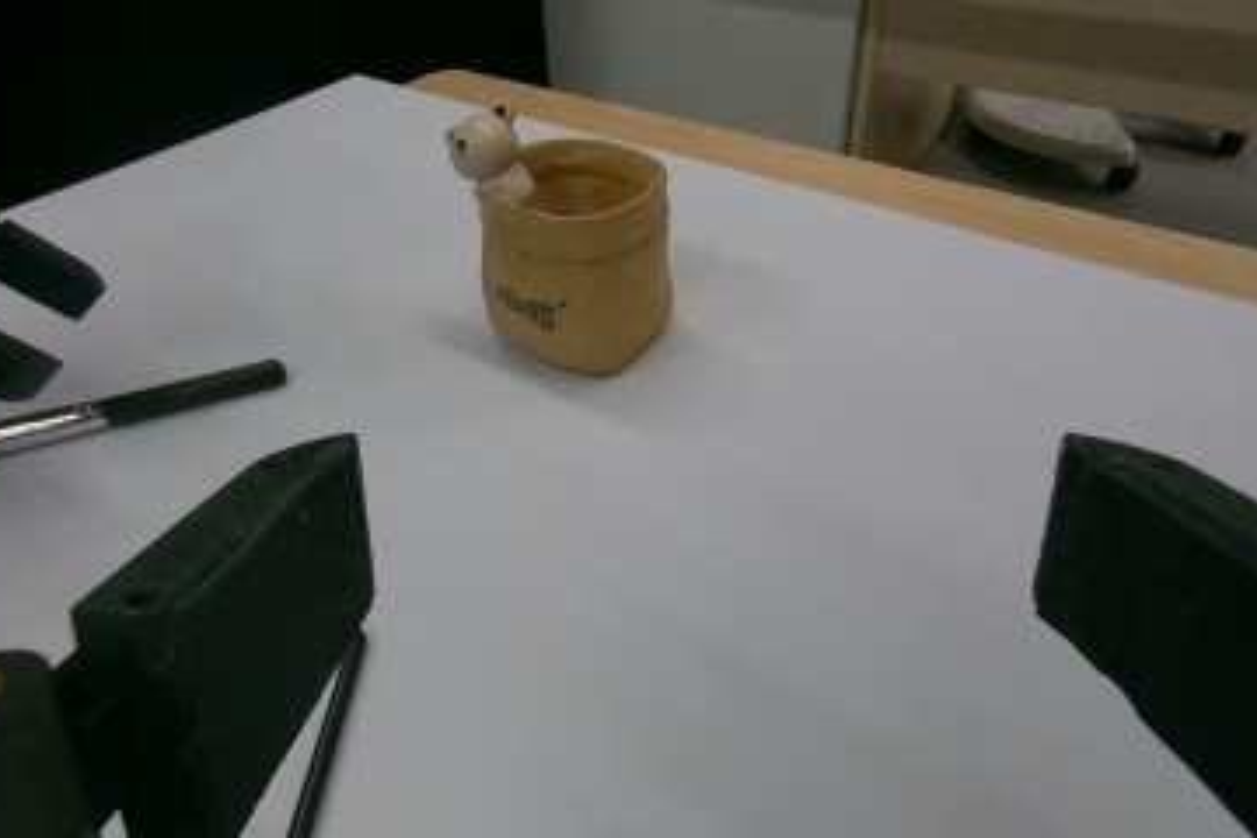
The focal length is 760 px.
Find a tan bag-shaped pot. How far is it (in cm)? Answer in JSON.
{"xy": [577, 253], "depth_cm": 28.7}
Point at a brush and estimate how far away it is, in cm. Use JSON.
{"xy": [89, 420], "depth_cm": 31.7}
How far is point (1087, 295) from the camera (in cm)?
35.8
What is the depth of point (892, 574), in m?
0.248
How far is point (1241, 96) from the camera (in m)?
1.153
